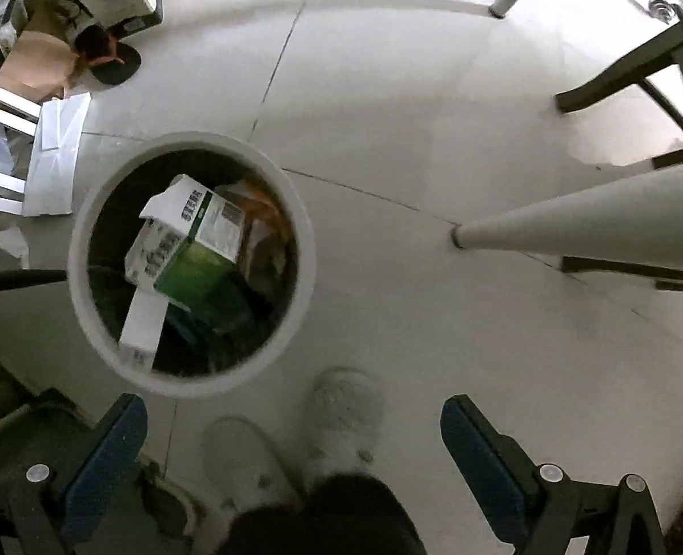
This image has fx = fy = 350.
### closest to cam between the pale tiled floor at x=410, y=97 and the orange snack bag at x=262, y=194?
the orange snack bag

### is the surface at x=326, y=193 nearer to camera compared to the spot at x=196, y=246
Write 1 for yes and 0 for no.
0

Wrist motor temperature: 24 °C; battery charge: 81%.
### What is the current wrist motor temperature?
The wrist motor temperature is 24 °C.

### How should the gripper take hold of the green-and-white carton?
It should grip the carton gently by its opposite sides so that it is not crushed.

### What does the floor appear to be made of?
Pale, smooth tiles.

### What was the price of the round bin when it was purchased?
That cannot be determined from the photo.

